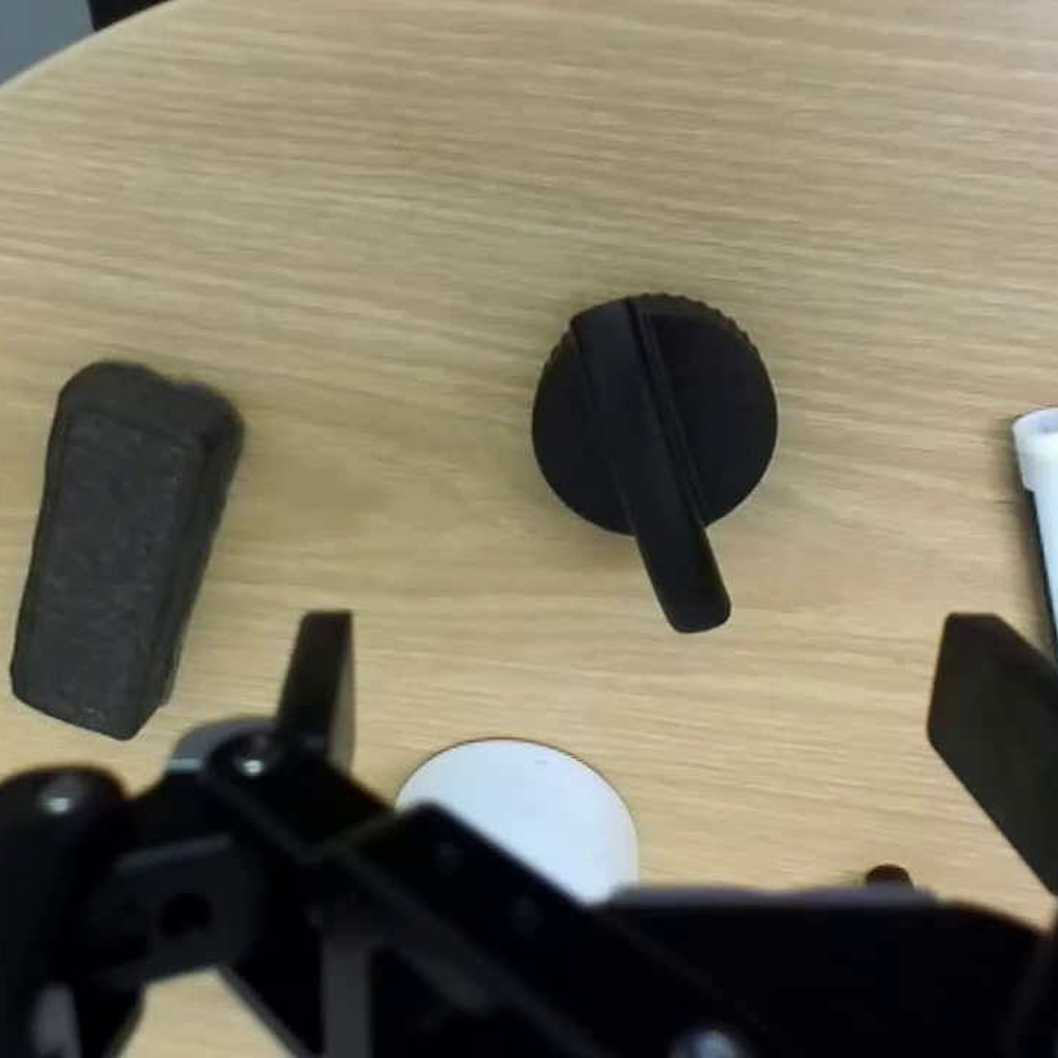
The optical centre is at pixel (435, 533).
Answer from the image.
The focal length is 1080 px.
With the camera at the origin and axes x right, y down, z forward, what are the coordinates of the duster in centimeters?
(-10.3, 1.1, 34.3)
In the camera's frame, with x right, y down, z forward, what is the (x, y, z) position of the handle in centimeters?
(5.5, -2.6, 26.7)
